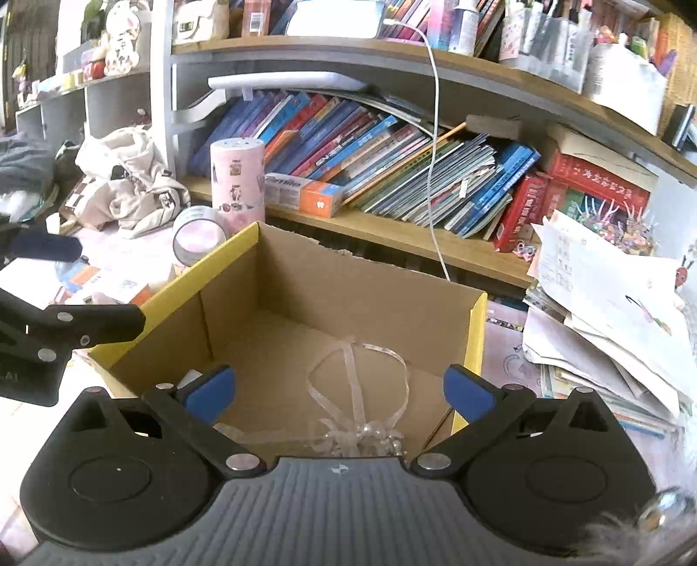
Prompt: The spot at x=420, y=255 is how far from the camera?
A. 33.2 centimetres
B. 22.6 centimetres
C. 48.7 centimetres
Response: C

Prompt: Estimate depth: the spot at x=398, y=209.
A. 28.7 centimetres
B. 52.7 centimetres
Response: B

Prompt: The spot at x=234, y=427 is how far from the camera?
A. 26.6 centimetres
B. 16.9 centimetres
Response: A

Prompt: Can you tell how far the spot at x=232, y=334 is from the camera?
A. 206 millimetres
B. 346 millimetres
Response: B

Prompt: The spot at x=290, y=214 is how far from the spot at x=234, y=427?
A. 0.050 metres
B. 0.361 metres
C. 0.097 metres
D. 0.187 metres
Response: B

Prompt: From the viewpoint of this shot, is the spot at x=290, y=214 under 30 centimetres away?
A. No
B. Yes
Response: A

